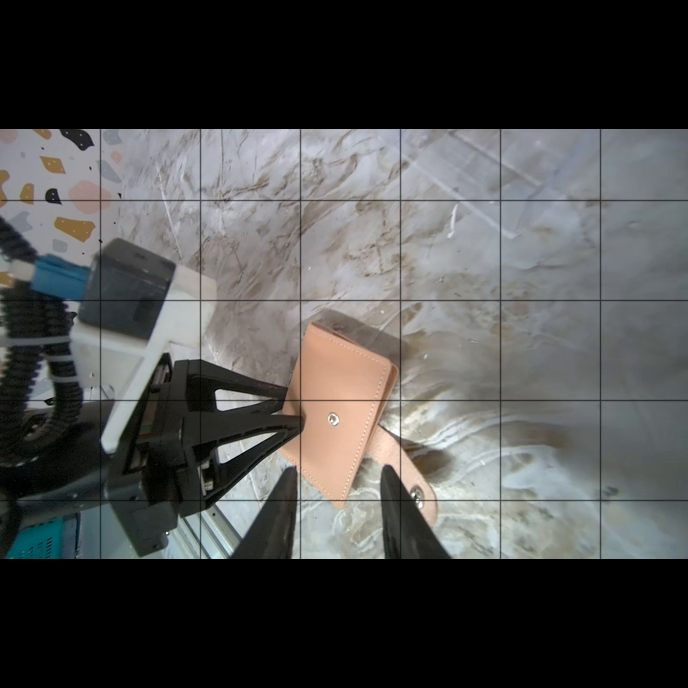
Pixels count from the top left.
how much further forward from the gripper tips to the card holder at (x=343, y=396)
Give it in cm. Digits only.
7.1
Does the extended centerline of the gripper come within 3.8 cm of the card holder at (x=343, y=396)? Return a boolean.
true
